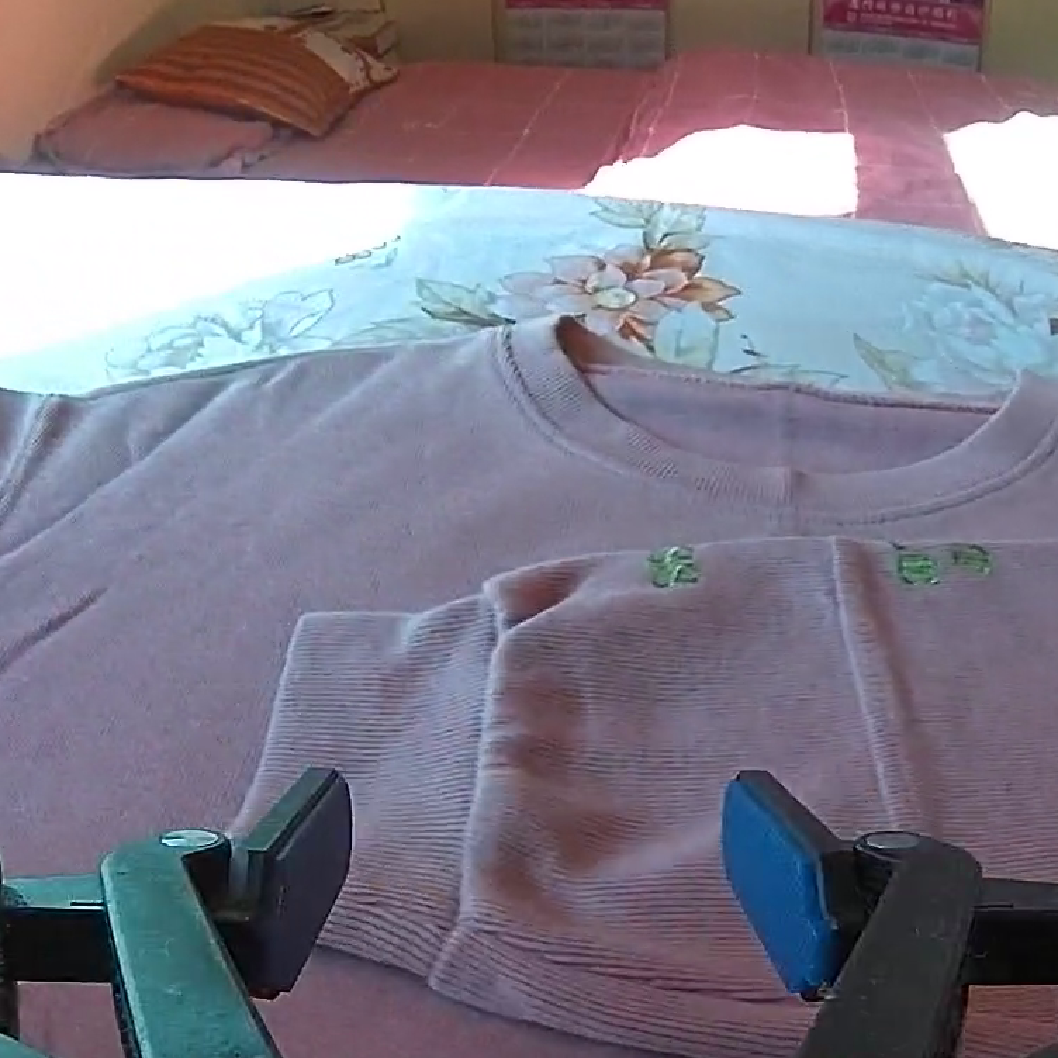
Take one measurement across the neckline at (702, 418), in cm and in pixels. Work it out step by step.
Real size ≈ 17.6 cm
Edges: (513, 395), (1042, 460)
Size in pixels = √((1042 - 513)² + (460 - 395)²) = 533 px
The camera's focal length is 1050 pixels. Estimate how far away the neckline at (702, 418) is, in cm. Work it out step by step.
Depth = focal length × real size / size in pixels = 1050 × 17.6 / 533 = 34.7 cm
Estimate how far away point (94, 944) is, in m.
0.08
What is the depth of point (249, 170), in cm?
152.2
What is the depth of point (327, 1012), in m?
0.18
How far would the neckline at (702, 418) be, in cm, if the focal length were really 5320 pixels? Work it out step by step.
Depth = focal length × real size / size in pixels = 5320 × 17.6 / 533 = 175.7 cm
